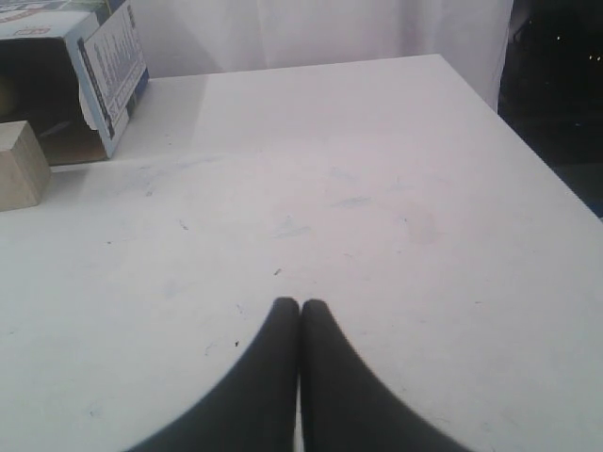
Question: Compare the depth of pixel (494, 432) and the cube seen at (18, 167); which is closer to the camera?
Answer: Pixel (494, 432), I think.

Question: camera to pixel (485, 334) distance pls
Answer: Somewhere near 248 mm.

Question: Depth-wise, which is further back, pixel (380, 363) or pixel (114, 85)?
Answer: Pixel (114, 85) is the more distant one.

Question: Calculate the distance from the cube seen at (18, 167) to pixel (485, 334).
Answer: Estimated: 348 mm.

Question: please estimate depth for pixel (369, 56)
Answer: It's 633 mm away.

